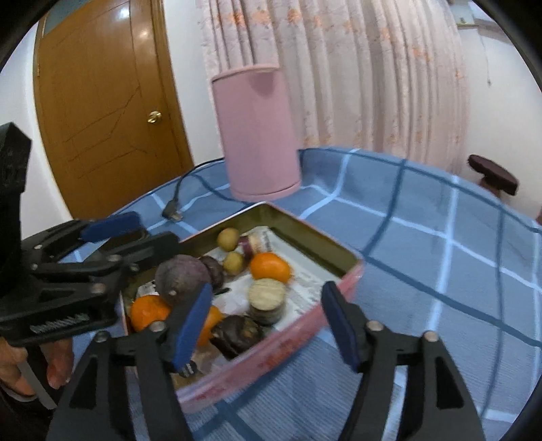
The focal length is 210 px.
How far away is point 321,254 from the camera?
8.34 inches

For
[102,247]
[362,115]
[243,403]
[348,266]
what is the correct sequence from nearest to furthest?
[243,403]
[348,266]
[102,247]
[362,115]

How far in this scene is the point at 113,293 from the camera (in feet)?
0.229

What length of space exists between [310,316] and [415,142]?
167.5cm

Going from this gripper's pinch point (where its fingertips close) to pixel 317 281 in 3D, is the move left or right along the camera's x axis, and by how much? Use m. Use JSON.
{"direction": "right", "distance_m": 0.053}

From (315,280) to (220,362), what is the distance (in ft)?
0.400

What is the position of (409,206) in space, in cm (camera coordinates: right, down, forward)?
(22.6, -4.1, 26.5)

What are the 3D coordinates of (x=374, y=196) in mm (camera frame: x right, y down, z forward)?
(180, -59, 304)

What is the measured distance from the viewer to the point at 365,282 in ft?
0.632

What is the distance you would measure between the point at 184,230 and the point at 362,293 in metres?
0.269

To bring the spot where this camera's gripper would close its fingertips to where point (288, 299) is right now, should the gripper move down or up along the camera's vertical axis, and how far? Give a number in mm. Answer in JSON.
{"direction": "down", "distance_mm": 28}

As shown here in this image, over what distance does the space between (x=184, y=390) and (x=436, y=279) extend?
0.853 ft

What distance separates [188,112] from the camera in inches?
33.11

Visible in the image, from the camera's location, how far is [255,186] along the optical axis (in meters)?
0.344

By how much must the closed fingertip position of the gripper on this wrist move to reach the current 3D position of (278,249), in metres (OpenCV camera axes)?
(0.015, -0.016, 0.121)

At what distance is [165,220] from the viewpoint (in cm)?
35.1

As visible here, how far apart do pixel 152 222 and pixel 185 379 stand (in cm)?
29.4

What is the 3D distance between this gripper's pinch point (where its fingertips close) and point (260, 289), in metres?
0.044

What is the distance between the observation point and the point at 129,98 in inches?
26.89

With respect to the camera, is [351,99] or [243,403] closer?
[243,403]

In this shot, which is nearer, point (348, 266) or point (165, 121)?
point (348, 266)

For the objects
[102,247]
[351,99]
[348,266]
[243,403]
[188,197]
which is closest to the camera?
[243,403]

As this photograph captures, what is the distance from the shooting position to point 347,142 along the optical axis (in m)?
1.066

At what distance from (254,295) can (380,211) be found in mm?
241

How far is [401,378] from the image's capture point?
107 millimetres

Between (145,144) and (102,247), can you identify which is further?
(145,144)

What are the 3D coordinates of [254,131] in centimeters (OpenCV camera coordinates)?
(-1.6, -15.5, 29.1)
